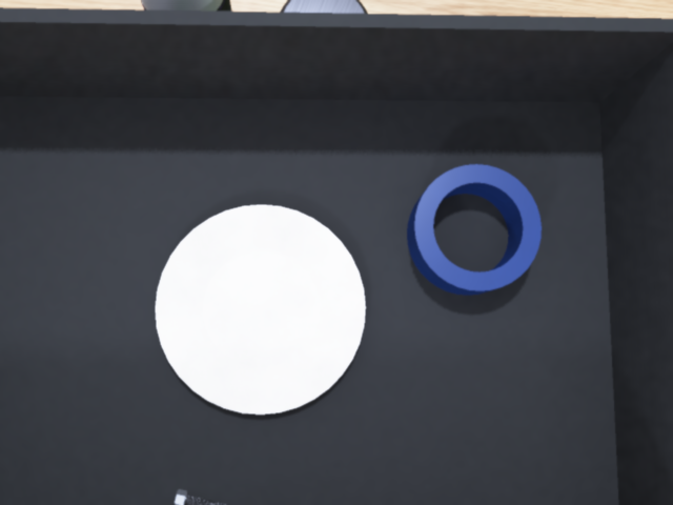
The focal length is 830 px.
1. Please compute the straight-line distance between the surface at (89, 290) and the plate seen at (260, 309). In centimeters, please.
14.8
2. Give an estimate of the distance between the surface at (569, 87) and the surface at (31, 210). In centimeters, please.
48.1
3. The surface at (89, 290) — depth? In centimeters, please.
71.8
4. 170 cm — is the plate seen at (260, 309) closer than that to the camera? Write 1 for yes and 0 for no.
1
